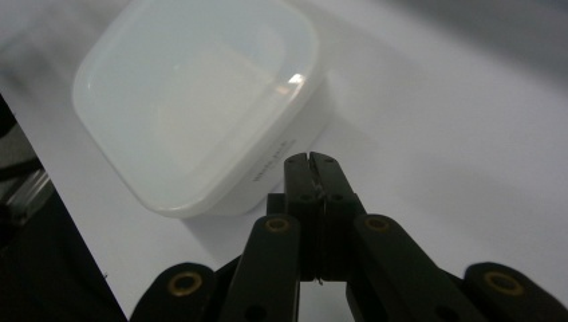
Prompt: Given the point at column 493, row 189 and the point at column 91, row 43, return the one closer to the camera.
Response: The point at column 493, row 189.

Prompt: Which of the point at column 450, row 26 or the point at column 555, row 158 is the shorter distance from the camera?
Response: The point at column 555, row 158.

Prompt: How far away does the point at column 166, row 61 sit from the point where this was shot in centimetres?
Response: 14.2 centimetres.

